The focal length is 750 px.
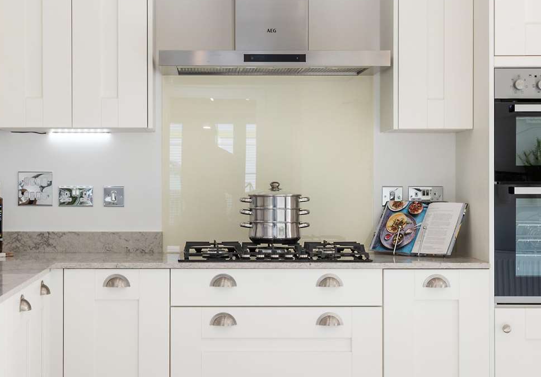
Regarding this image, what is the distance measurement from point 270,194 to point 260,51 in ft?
1.98

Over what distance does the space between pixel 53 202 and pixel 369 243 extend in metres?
1.50

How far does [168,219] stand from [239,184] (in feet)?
1.23

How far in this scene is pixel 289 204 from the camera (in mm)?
3237

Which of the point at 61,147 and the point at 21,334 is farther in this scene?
the point at 61,147

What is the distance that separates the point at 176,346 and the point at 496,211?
4.51ft

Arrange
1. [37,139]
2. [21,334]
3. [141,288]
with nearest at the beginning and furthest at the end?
[21,334], [141,288], [37,139]

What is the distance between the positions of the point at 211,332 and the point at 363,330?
0.59 m

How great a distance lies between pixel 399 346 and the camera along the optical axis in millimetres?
2938

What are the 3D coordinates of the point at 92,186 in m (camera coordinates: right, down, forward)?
(-0.84, -0.01, 3.50)

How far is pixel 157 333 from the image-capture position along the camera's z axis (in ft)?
9.41

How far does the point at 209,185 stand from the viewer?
3534 mm

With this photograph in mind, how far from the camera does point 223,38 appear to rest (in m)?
3.55

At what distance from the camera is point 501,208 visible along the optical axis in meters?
3.06

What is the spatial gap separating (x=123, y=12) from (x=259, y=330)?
4.70 ft

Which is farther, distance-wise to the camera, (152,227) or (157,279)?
(152,227)

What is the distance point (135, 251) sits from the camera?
3474mm

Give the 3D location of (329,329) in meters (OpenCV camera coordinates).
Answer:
(0.23, 0.55, 2.92)

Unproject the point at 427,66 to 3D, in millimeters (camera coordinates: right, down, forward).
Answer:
(661, -512, 3284)

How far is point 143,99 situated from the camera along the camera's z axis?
10.4 feet

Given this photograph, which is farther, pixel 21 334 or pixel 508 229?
pixel 508 229

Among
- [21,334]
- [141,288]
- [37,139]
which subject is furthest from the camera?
[37,139]

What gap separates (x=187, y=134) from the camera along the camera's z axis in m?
3.53
